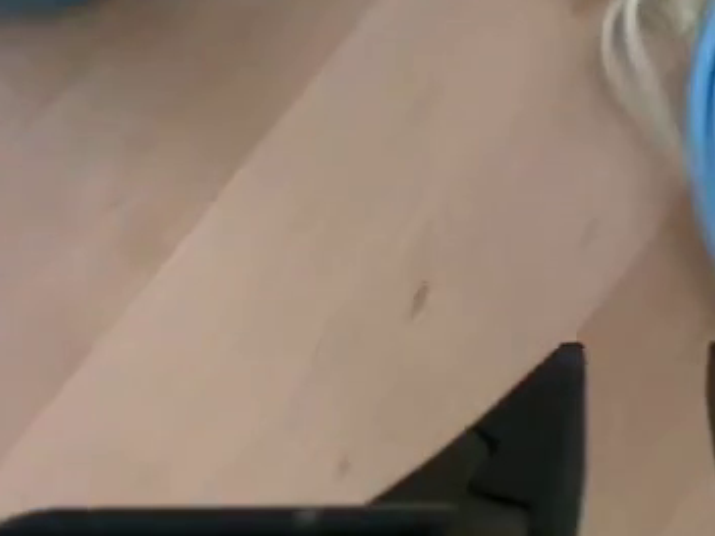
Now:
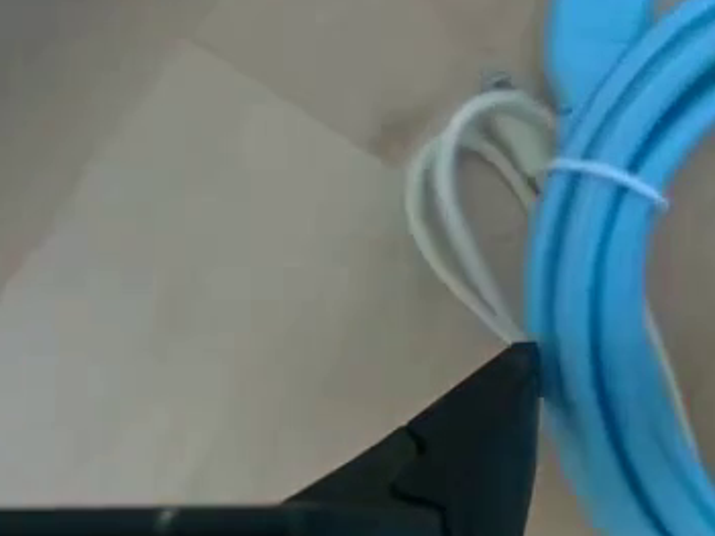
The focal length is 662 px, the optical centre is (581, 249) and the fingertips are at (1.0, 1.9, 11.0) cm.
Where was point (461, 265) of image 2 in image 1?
[640, 85]
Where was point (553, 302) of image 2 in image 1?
[711, 106]
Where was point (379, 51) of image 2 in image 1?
out of view
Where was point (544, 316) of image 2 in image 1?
[704, 117]
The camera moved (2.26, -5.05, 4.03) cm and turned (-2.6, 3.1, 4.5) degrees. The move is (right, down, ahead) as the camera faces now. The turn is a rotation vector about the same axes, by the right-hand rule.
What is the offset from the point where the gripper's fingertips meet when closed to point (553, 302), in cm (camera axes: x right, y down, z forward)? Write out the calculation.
In image 1: (711, 106)
Lens distortion: small
Corrected for the turn = (711, 106) rotated by (2.6, -3.1, -4.5) degrees = (663, 67)
Parallax in y = 67 − 302 = -235 px
Pixels from centre = 67 − 249 = -182 px
Depth = (focal length × move down − pixels from centre × move ahead) ÷ parallax = (662 × (-5.05) − (-182) × 4.03) ÷ (-235) = (-3343.1 − (-733.46)) ÷ (-235) = -2609.64 ÷ (-235) = 11.1 cm
Right of the camera = (x − centre x) × depth ÷ focal length = (553 − 581) × 11.1 ÷ 662 = -0.5 cm
Down from the camera = (y − centre y) × depth ÷ focal length = (302 − 249) × 11.1 ÷ 662 = 0.9 cm
Offset = (right, down, depth) − fingertips = (-0.5, 0.9, 11.1) − (1.0, 1.9, 11.0) = (-1.5, -1.0, 0.1) cm
Between the fingers? yes
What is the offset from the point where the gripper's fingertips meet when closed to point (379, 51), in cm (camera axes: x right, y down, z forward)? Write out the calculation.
In image 1: out of view, so can't triangulate
Estimated depth ≈ 12.8 cm
Right of the camera = (x − centre x) × depth ÷ focal length = (379 − 581) × 12.8 ÷ 662 = -3.9 cm
Down from the camera = (y − centre y) × depth ÷ focal length = (51 − 249) × 12.8 ÷ 662 = -3.8 cm
Offset = (right, down, depth) − fingertips = (-3.9, -3.8, 12.8) − (1.0, 1.9, 11.0) = (-4.9, -5.7, 1.8) cm
Between the fingers? no
